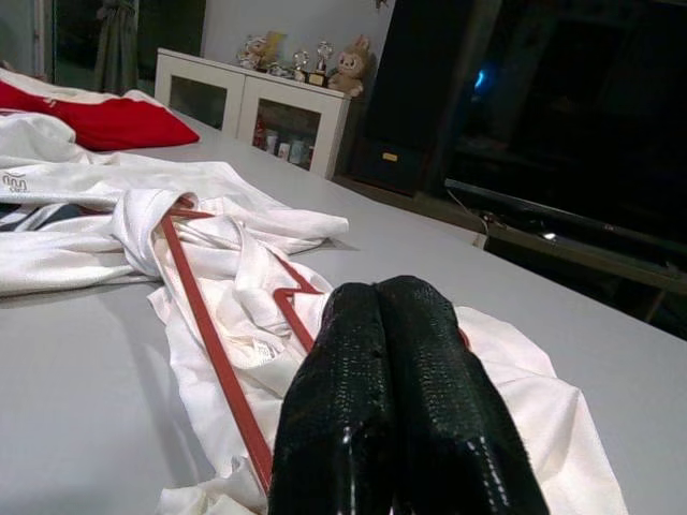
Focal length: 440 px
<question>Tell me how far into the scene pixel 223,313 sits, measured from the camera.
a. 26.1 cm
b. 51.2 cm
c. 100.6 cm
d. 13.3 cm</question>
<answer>a. 26.1 cm</answer>
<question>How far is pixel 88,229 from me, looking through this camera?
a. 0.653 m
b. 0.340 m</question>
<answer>b. 0.340 m</answer>
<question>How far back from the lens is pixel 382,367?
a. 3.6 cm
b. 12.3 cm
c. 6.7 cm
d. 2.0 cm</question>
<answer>c. 6.7 cm</answer>
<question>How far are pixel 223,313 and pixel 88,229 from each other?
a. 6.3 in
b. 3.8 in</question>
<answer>a. 6.3 in</answer>
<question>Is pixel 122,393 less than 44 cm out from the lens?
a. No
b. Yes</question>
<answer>b. Yes</answer>
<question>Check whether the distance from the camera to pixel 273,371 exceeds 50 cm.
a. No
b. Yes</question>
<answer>a. No</answer>
